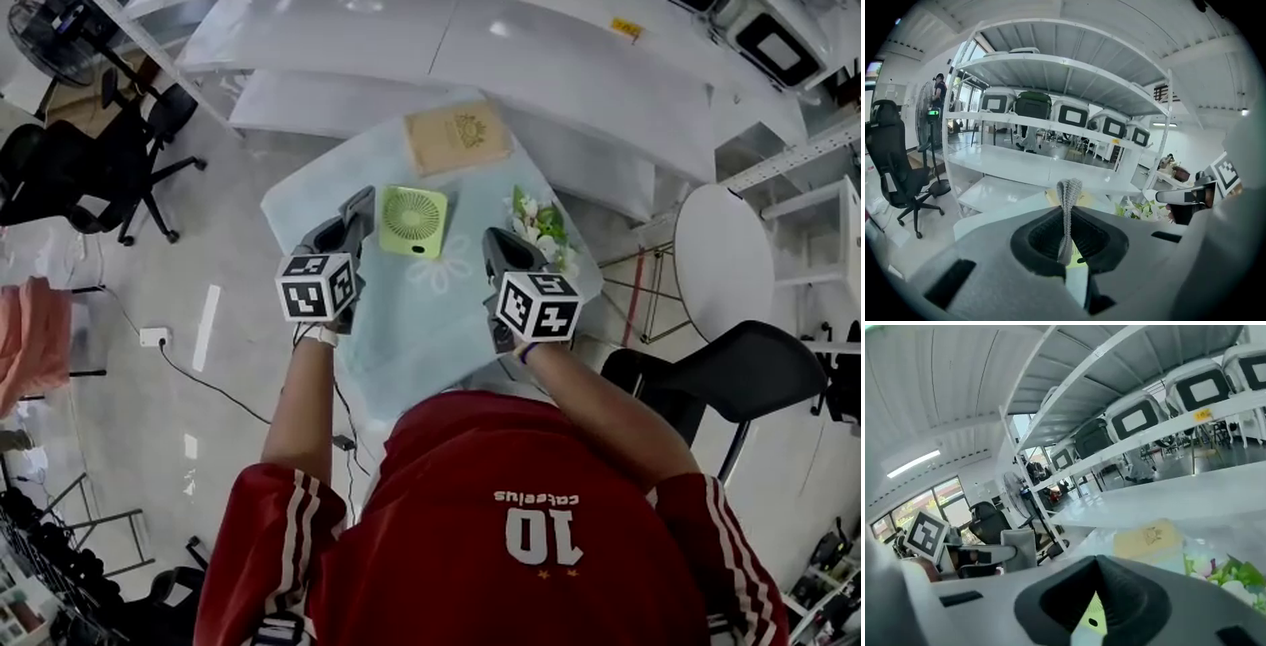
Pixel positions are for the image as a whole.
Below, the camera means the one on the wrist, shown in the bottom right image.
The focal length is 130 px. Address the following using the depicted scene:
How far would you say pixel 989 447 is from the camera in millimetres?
3885

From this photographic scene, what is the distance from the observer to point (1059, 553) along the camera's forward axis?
1.84 m

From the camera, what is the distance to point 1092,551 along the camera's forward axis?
1.24 m

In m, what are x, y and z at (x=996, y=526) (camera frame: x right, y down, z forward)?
(-0.697, 0.394, 1.216)

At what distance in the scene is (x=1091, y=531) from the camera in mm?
1985

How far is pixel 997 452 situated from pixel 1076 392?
12.398ft

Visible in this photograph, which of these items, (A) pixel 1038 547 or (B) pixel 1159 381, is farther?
(A) pixel 1038 547

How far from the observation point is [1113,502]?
959 mm

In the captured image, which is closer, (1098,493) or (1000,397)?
(1098,493)

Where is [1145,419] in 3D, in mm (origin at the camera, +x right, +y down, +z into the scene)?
(394, -350, 534)

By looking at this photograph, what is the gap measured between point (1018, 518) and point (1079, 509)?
289.3cm

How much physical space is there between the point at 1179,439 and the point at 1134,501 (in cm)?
424.2

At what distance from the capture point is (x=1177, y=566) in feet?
0.70

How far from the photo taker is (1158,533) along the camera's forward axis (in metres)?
0.33

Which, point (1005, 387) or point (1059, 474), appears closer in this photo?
point (1059, 474)

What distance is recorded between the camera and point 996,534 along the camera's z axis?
1.24 meters

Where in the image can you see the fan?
[1092, 616]

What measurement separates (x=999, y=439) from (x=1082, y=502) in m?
3.07
